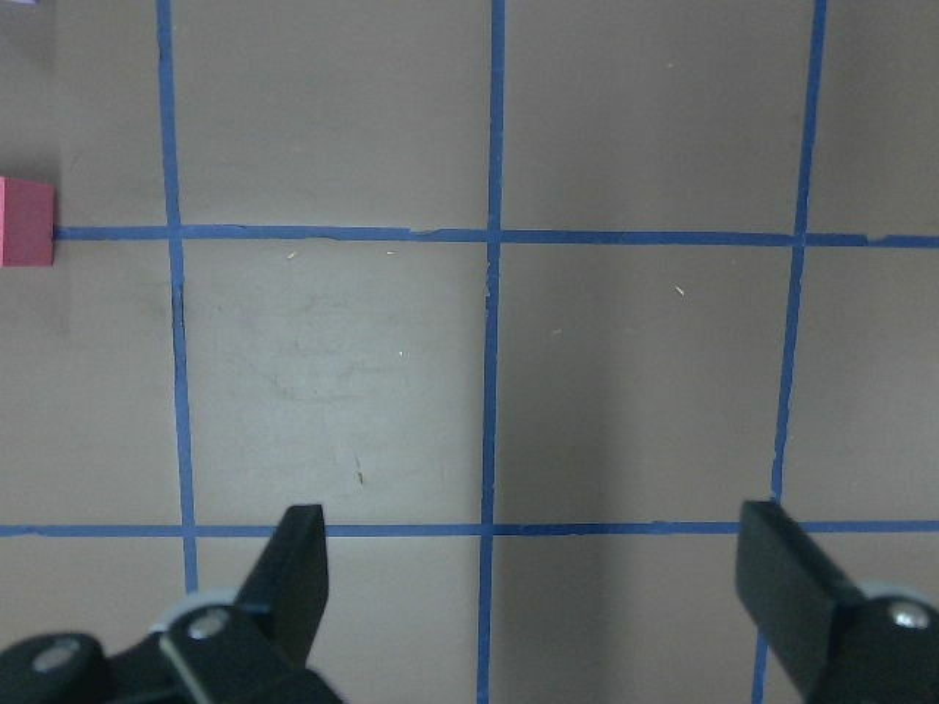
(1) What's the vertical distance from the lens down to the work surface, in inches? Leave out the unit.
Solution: 21.0
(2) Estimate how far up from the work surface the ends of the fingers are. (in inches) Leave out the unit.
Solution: 15.1
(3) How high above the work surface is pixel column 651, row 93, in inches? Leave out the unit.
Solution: 0.0
